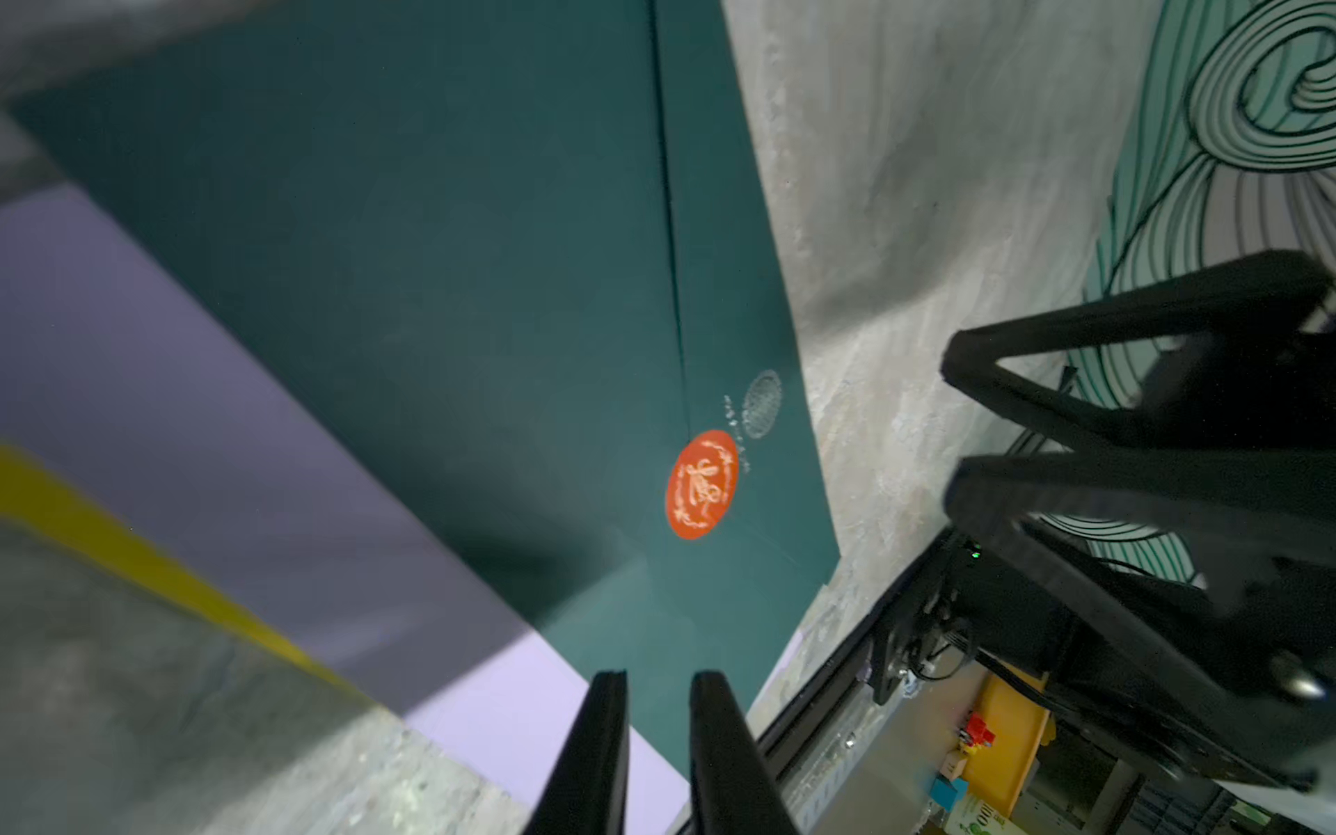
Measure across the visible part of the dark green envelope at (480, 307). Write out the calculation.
Real size ≈ 11.2 cm
Edges: (345, 445), (730, 54)
Size in pixels = √((730 - 345)² + (445 - 54)²) = 549 px
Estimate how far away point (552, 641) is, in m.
0.121
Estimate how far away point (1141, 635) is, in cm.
11.1
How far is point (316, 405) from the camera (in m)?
0.075
